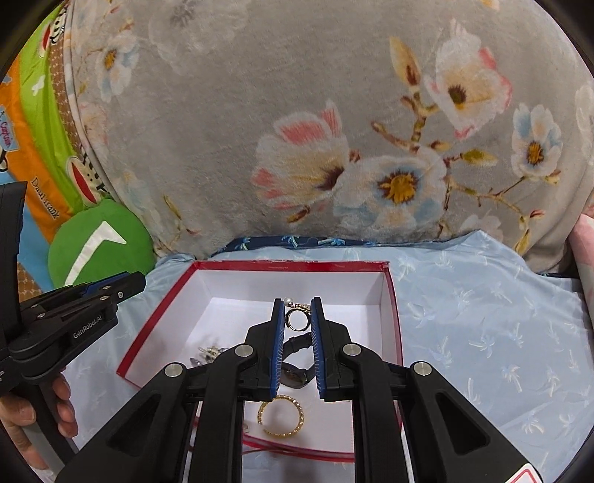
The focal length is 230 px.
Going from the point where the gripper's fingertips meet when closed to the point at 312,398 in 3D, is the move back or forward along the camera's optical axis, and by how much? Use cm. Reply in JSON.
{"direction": "forward", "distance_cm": 11.6}

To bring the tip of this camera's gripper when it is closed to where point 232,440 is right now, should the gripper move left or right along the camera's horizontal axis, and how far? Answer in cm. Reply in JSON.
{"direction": "left", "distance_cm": 1.8}

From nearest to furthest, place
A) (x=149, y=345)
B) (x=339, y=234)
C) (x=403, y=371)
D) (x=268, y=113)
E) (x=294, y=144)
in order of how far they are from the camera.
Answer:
(x=403, y=371), (x=149, y=345), (x=268, y=113), (x=294, y=144), (x=339, y=234)

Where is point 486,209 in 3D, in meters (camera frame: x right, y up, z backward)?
(0.373, 0.080, -0.340)

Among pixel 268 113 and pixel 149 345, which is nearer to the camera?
pixel 149 345

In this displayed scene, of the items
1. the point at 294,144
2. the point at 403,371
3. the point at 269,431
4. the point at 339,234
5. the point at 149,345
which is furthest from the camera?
the point at 339,234

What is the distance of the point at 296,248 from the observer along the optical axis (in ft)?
1.444

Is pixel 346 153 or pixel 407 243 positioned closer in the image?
pixel 346 153

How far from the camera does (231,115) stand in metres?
0.314

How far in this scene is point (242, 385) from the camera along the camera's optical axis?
6.6 cm

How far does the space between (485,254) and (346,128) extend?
0.361 metres

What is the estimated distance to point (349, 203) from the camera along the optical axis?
0.409m

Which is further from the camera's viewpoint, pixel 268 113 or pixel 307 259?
pixel 307 259

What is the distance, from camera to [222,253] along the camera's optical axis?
49.4 centimetres

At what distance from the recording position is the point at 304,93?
10.93 inches

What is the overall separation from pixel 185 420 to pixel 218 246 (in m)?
0.511

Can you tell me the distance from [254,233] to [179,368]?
45.3 cm

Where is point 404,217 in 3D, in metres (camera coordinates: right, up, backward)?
(0.200, 0.062, -0.403)

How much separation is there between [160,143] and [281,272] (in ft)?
1.144

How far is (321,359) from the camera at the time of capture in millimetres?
78

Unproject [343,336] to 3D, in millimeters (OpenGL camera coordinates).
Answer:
(19, -36, -89)

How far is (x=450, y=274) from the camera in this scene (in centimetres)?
34.9

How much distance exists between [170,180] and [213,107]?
19.7 cm

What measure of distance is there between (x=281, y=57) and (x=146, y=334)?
439 millimetres

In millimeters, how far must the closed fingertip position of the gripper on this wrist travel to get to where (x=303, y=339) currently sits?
195

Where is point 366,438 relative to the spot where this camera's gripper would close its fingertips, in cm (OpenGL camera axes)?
(1.6, -1.0, 8.9)

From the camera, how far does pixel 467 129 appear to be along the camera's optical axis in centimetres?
25.8
